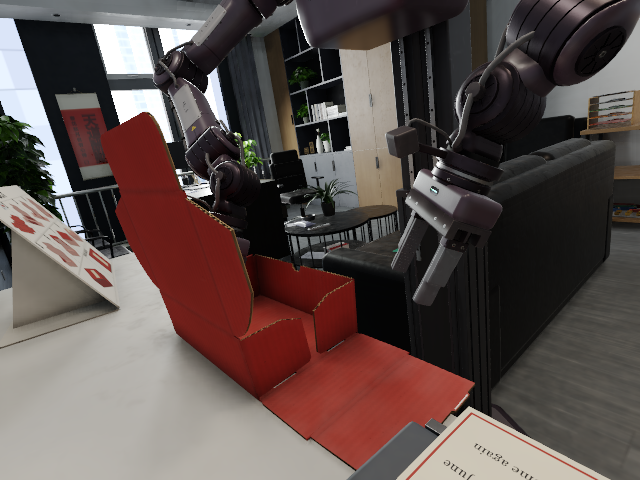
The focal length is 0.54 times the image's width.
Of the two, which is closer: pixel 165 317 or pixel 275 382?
pixel 275 382

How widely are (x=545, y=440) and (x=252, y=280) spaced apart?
3.863 feet

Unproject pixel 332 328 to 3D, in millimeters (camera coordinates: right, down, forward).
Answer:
(16, 110, 441)

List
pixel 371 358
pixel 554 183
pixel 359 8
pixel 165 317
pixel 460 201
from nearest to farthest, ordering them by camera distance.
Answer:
pixel 460 201 → pixel 371 358 → pixel 359 8 → pixel 165 317 → pixel 554 183

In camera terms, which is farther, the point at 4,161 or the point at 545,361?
the point at 4,161

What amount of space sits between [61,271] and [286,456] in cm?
63.8

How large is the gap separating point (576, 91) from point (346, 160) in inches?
108.84

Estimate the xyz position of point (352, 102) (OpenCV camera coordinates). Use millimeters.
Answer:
(440, -1861, 4798)

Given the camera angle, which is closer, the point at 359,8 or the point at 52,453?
the point at 52,453

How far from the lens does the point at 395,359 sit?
410 mm

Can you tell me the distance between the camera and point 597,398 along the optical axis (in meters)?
1.302

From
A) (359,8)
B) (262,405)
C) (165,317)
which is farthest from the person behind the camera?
(165,317)

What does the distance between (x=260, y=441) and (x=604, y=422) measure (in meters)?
1.411

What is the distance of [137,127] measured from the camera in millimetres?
332

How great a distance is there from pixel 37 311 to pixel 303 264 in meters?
1.975

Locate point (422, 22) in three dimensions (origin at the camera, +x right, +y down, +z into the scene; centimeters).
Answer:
(17.4, -36.9, 60.1)

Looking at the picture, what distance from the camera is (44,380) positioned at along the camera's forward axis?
489 millimetres

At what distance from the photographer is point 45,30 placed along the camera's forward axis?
406.7cm

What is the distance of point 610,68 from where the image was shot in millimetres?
3098

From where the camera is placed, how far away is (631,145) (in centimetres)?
313.9

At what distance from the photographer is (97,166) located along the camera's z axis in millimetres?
4527

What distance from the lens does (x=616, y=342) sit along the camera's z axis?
157.9cm

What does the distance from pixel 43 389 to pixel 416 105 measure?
2.570 feet
